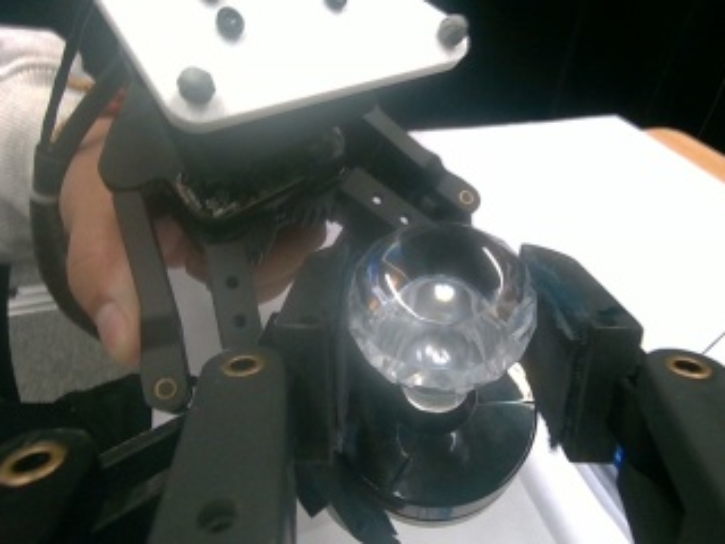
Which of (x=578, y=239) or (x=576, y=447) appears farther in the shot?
(x=578, y=239)

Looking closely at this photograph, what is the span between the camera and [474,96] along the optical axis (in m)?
1.205

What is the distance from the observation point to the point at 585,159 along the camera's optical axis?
1.483 feet

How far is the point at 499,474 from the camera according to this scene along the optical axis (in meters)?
0.116

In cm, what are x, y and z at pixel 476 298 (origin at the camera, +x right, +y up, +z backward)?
(2.1, -0.5, -8.8)

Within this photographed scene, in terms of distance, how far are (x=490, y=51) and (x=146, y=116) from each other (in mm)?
1189

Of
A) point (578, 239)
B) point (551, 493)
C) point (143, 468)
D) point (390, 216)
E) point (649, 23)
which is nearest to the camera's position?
point (143, 468)

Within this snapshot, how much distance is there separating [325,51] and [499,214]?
1.007ft

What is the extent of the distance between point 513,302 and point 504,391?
0.036 meters

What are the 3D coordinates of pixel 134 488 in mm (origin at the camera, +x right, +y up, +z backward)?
(-31, -29, -68)

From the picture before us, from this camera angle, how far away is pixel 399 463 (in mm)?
116

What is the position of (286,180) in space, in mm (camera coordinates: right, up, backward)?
(-21, 25, -137)

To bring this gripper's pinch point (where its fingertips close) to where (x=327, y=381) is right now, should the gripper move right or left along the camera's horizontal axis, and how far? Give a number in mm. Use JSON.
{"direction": "left", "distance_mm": 22}

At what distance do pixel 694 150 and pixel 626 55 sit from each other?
875 millimetres

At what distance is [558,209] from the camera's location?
383mm

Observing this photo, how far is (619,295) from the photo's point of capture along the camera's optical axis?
1.009 feet

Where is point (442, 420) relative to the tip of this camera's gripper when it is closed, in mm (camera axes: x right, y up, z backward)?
(3, -27, -5)

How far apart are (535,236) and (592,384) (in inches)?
11.64

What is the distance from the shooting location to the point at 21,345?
1141 mm

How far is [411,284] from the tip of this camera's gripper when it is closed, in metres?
0.022

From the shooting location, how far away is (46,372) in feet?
3.559

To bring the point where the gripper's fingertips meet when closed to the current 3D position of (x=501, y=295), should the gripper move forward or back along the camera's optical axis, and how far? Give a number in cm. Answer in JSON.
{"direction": "back", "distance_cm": 2.3}

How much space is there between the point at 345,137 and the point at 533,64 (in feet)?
4.102

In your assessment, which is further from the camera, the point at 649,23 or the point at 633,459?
the point at 649,23

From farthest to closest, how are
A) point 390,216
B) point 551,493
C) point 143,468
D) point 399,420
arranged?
point 551,493 → point 390,216 → point 399,420 → point 143,468

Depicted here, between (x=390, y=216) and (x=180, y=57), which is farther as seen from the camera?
(x=390, y=216)

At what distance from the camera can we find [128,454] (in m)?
0.069
